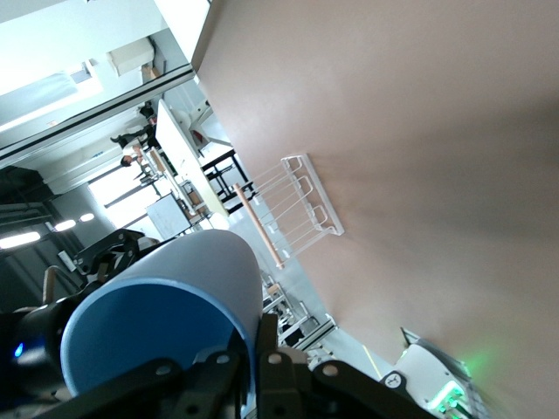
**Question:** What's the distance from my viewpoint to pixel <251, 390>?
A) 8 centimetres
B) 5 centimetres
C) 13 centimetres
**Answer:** C) 13 centimetres

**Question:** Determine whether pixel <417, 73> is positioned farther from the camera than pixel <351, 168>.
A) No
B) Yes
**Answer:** A) No

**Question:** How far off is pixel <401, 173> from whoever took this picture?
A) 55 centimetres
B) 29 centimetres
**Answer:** A) 55 centimetres

